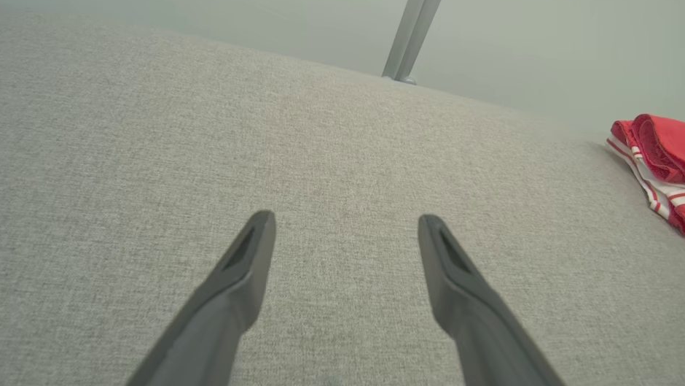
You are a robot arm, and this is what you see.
1. From where the camera sits, does the point at (x=264, y=378) lie nearer than the metal leg at (x=420, y=13)?
[A] Yes [B] No
[A] Yes
2. What's farther from the viewpoint: the point at (x=63, y=172) or the point at (x=636, y=124)?
[A] the point at (x=636, y=124) [B] the point at (x=63, y=172)
[A] the point at (x=636, y=124)
3. Guess how far the point at (x=81, y=164) is from the lens.
[A] 37.8 cm [B] 73.7 cm [C] 10.0 cm [D] 19.4 cm
[D] 19.4 cm
